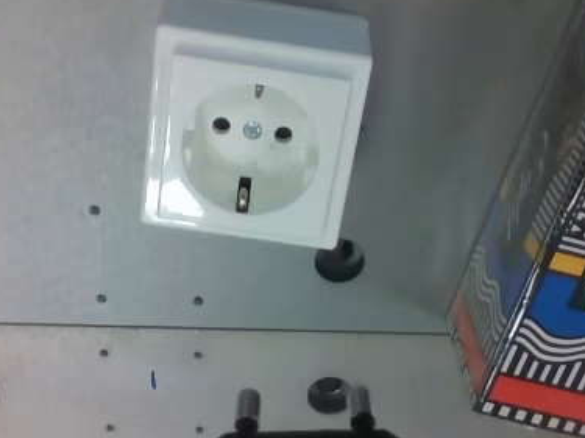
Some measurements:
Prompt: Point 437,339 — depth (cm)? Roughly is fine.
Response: Somewhere near 36 cm.

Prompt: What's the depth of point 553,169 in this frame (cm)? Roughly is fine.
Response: Looks like 28 cm.

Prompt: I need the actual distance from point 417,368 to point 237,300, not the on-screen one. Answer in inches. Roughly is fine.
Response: Approximately 3 in.

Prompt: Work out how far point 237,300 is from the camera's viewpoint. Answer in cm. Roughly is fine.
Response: Somewhere near 35 cm.

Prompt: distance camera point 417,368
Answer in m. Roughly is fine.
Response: Around 0.37 m.

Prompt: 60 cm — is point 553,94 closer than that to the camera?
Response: Yes.

